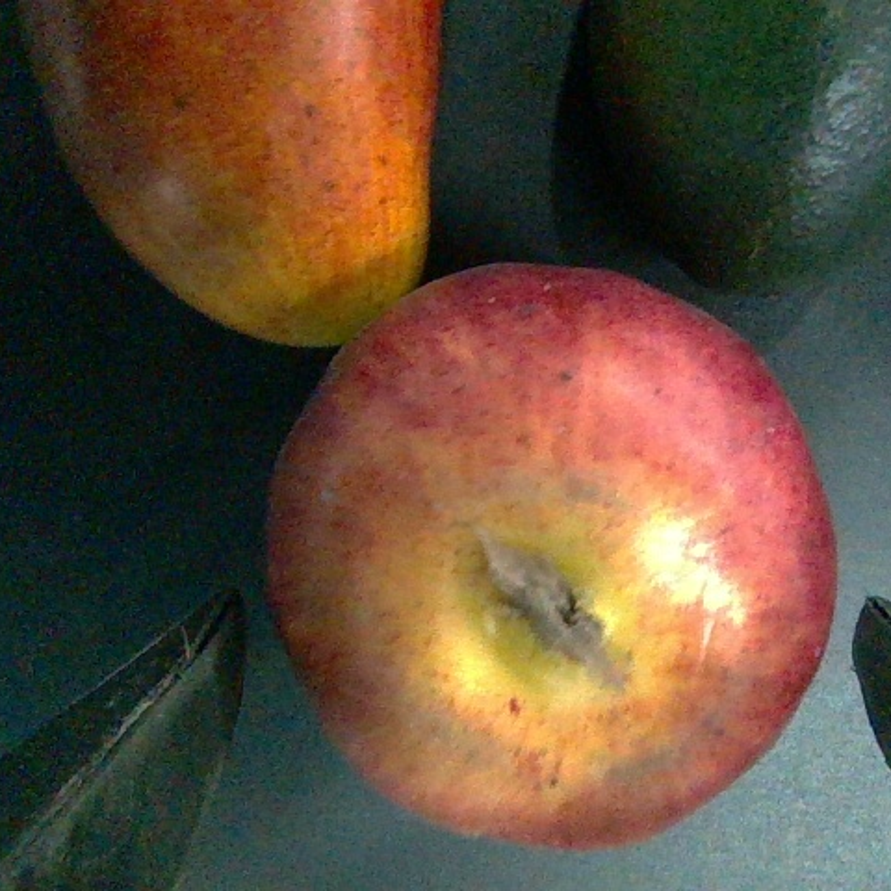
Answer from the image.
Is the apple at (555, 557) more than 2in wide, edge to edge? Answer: Yes.
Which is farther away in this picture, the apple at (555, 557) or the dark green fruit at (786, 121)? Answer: The dark green fruit sits farther back.
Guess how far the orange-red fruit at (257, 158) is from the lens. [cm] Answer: Depth: 9.8cm.
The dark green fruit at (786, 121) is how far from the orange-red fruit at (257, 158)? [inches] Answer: Around 2.8in.
